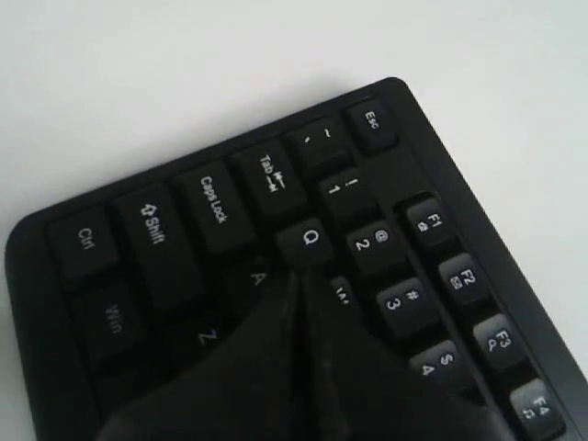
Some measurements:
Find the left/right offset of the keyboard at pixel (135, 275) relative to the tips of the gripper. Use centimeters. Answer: 4.6 cm to the left
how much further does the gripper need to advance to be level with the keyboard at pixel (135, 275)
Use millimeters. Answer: About 14 mm
